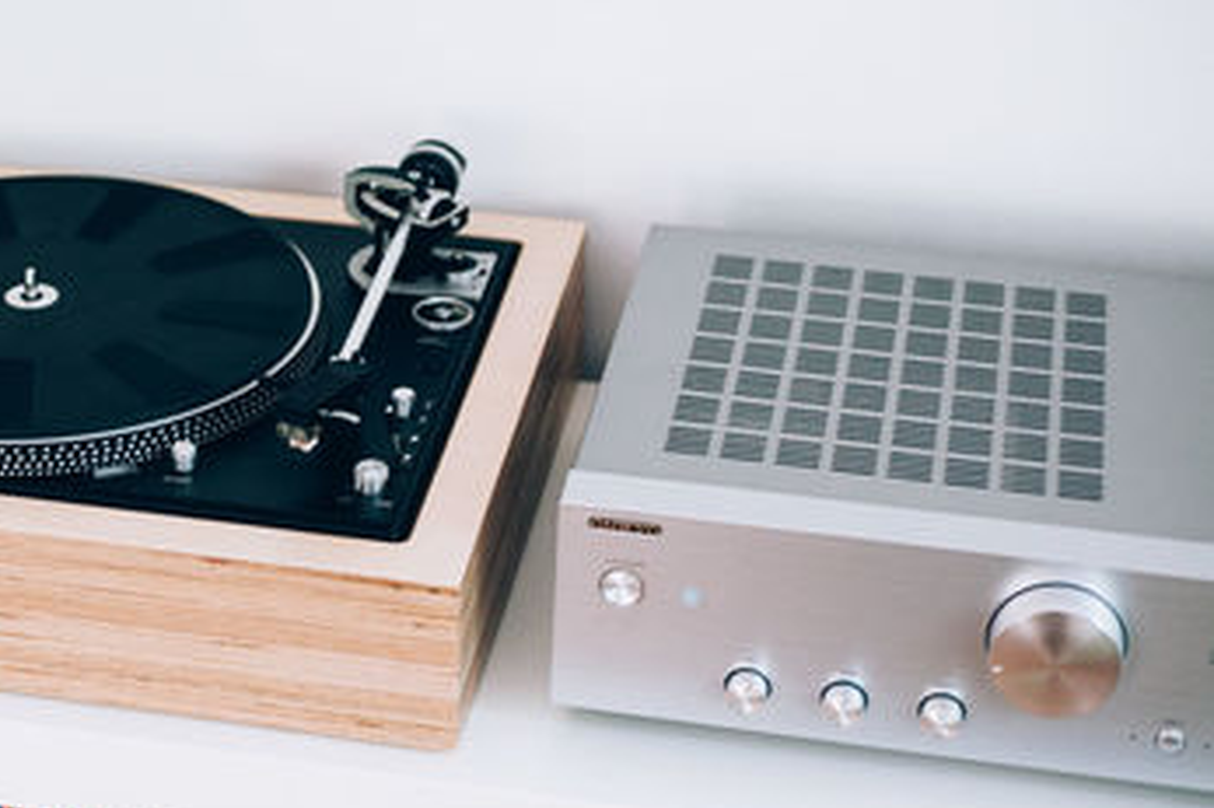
object width the silver control knob at pixel (1054,648) = 0.06 m
the amplifier ventilation grille at pixel (897,379) major axis length = 0.20 m
the record player at pixel (92,438) z distance from camera = 1.70 m
